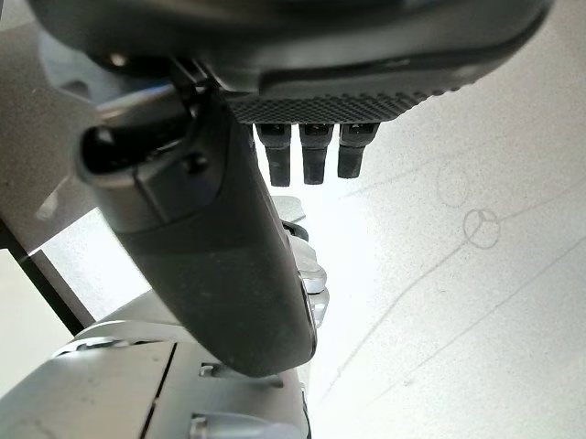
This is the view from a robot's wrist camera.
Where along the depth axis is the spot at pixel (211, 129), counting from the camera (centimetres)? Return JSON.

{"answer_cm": 5.1}

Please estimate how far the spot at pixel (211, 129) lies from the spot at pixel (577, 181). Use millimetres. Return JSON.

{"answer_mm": 934}

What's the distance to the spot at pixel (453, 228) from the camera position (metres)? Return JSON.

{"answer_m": 0.640}

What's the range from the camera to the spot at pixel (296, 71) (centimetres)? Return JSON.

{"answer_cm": 5.6}

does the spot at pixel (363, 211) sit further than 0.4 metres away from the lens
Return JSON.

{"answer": true}

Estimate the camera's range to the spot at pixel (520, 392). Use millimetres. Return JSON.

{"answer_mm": 665}

